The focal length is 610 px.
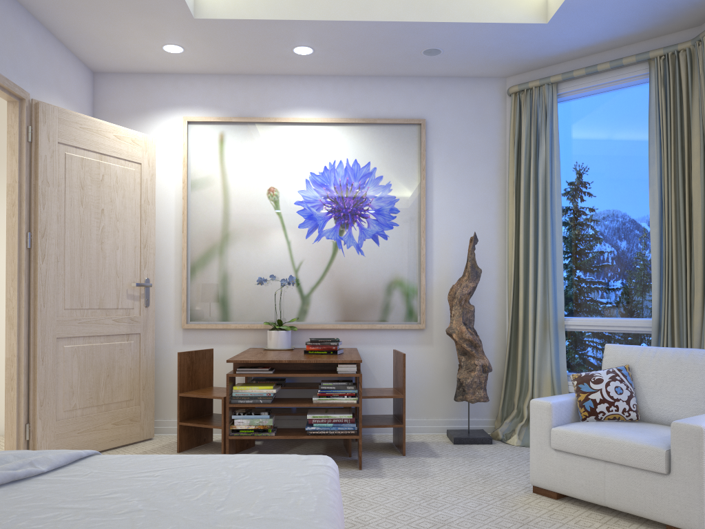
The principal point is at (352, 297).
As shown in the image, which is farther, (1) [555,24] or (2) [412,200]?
(2) [412,200]

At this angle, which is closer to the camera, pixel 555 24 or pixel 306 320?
pixel 555 24

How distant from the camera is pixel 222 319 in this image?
4.22 m

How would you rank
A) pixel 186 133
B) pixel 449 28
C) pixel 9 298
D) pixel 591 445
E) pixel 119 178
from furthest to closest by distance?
pixel 186 133, pixel 119 178, pixel 449 28, pixel 9 298, pixel 591 445

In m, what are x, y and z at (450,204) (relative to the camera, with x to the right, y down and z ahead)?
(0.69, -0.65, 4.28)

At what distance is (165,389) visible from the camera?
4214mm

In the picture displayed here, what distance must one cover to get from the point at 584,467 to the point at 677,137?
2.06m

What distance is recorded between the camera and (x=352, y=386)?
11.1 ft

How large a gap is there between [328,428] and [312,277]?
125 cm

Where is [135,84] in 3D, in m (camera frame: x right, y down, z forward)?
(-1.50, -1.48, 4.23)

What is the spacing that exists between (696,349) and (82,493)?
2.65m

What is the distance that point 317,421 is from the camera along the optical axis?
11.0ft

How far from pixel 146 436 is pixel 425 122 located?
283 centimetres

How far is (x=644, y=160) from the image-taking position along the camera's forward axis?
12.3 feet

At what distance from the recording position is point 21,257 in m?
3.29

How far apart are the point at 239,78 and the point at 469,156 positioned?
5.56ft

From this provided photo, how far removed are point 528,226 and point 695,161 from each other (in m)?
1.06

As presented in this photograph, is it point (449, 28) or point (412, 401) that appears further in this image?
point (412, 401)

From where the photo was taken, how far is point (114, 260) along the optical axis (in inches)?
149

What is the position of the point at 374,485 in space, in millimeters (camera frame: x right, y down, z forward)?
(108, 942, 3045)

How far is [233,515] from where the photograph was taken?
3.72 ft

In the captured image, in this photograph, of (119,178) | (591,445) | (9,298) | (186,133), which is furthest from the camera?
(186,133)

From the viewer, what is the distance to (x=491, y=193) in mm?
4282
